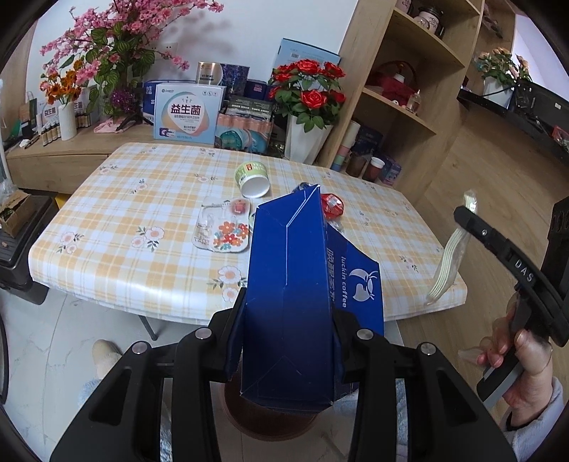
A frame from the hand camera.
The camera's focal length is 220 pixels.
Input: Give me the depth of pixel [150, 367]. Use centimetres. A rough figure will do.
Output: 6cm
Input: Find a flowered wrapper. Give the pixel, then the depth in centimetres.
Output: [223, 231], 42cm
Input: Give a pixel on the blue Luckin Coffee paper bag, and its distance along the optical axis in centimetres.
Output: [292, 295], 10cm
Input: From the camera, how far is the table seen at [117, 209] (centimetres)? A rough figure will do.
Output: 38cm
Input: Distance, pixel [438, 138] to pixel [436, 285] (centimetres)? A rough figure will do.
Output: 88cm
